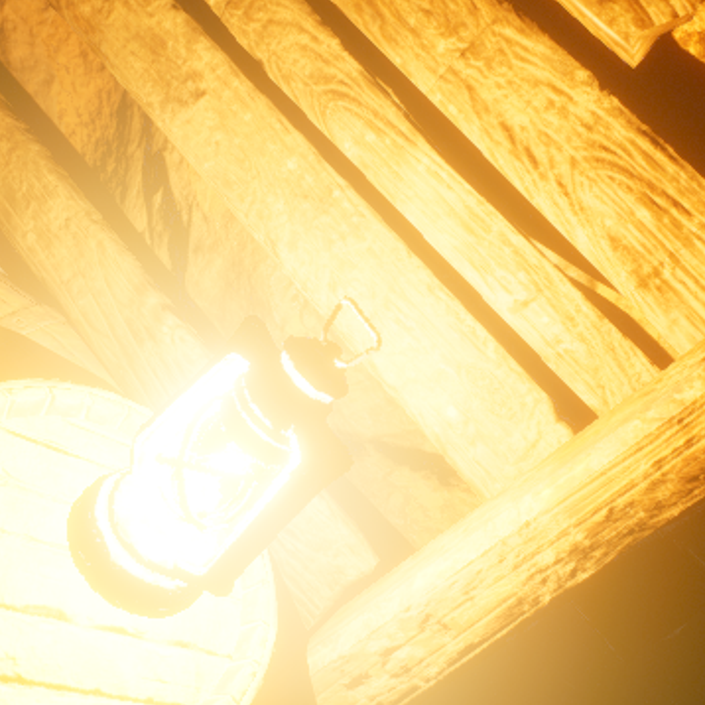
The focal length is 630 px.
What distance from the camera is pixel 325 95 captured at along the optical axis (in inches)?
53.2

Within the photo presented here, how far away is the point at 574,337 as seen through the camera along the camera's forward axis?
123 cm

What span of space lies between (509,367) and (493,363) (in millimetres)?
32

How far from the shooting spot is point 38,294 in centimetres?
250

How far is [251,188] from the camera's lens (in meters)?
1.44

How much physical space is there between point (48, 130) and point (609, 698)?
270cm

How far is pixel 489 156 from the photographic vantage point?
1248 millimetres

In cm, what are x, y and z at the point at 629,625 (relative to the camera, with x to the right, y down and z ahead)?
(54, 53, 125)

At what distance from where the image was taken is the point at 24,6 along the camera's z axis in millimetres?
2302

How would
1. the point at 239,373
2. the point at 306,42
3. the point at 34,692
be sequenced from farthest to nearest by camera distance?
the point at 306,42, the point at 239,373, the point at 34,692

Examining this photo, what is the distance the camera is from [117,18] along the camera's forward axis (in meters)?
1.51

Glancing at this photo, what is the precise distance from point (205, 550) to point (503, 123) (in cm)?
94

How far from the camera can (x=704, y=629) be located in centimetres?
152

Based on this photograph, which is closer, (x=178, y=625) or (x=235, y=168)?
(x=178, y=625)

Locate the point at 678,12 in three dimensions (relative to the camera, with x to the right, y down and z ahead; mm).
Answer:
(585, -611, 1081)

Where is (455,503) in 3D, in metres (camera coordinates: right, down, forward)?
(0.33, 0.47, 2.00)

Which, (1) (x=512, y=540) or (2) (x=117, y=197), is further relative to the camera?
(2) (x=117, y=197)

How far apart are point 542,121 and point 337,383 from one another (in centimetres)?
72

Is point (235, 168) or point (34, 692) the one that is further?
point (235, 168)

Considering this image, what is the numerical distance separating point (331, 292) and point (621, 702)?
1.33 m

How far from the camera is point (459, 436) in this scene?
1326mm

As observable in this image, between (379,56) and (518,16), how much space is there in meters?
0.49

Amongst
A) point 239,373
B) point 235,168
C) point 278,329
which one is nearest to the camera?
point 239,373
